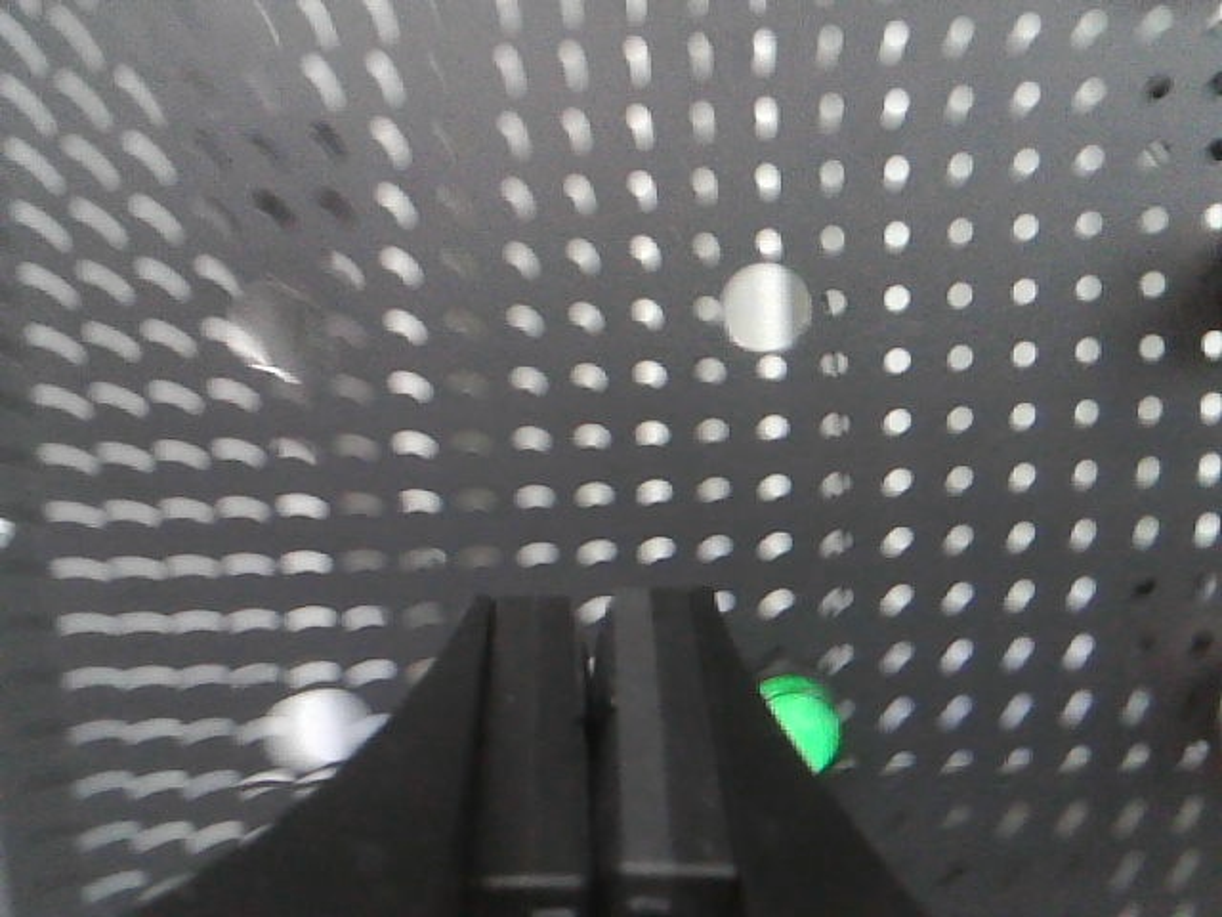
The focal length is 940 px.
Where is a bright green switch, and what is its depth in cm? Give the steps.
Pixel: (799, 702)
Edges: (781, 675), (835, 756)
Span in pixels = sqrt((835 - 781)^2 + (756 - 675)^2) = 97 px
Physical span ≈ 2.6 cm
Depth = focal length * physical span / span in pixels = 940 * 2.6 / 97 = 25.2 cm
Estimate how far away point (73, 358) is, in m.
0.249
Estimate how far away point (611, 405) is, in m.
0.244
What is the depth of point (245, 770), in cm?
26.2
